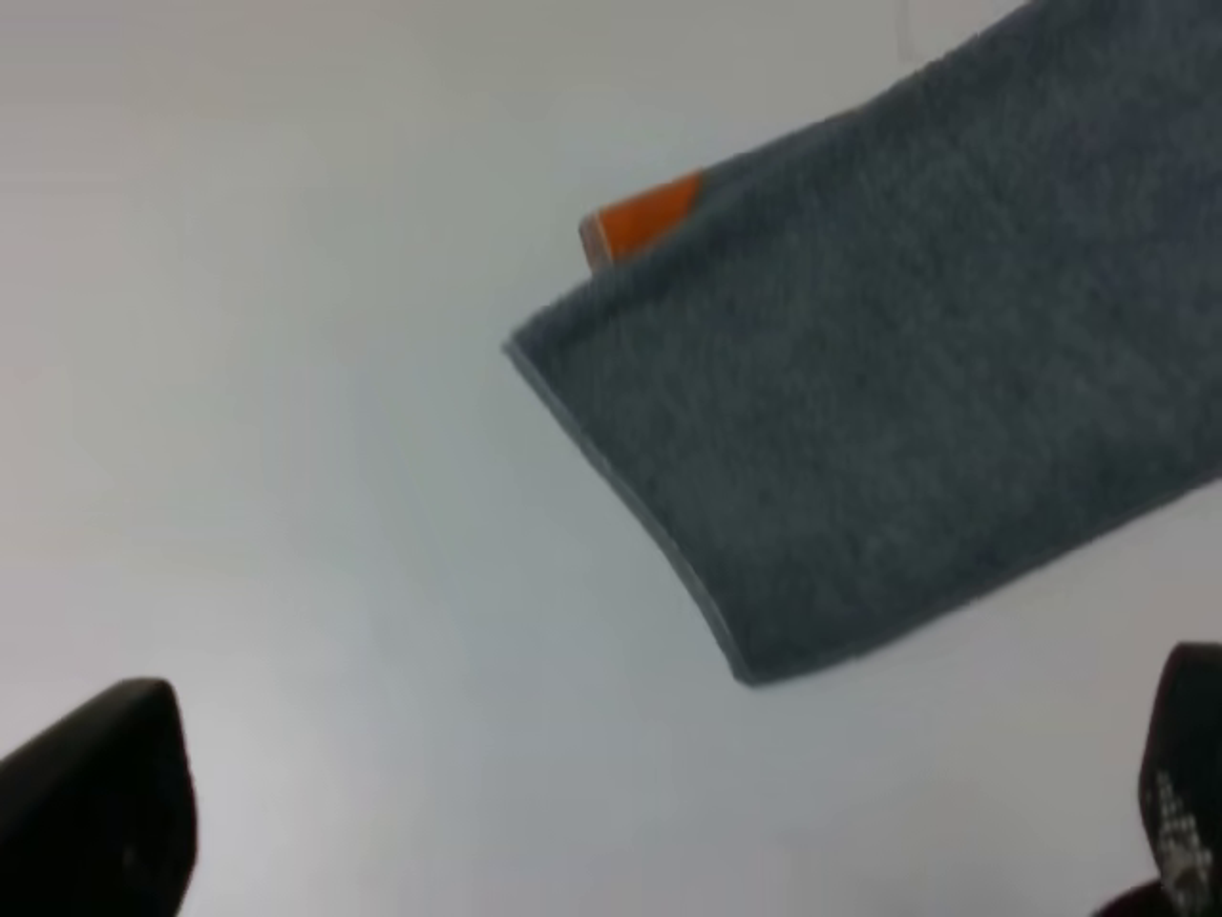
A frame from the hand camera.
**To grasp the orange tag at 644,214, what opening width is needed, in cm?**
1.7 cm

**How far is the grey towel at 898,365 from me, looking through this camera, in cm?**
36.2 cm

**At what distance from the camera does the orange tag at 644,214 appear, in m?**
0.375 m

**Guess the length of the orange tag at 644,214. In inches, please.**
1.6 in

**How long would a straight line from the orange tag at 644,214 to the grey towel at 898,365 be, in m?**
0.094 m

